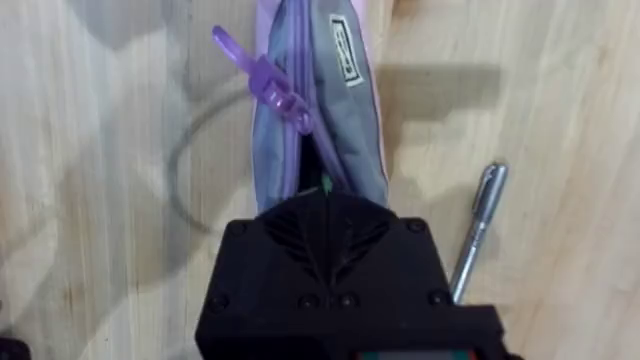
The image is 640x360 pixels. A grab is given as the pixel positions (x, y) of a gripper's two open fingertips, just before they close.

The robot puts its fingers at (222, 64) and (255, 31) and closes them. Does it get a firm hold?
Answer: Yes

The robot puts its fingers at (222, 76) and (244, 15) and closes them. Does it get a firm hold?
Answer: Yes

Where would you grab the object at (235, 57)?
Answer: [[224, 73], [253, 26]]

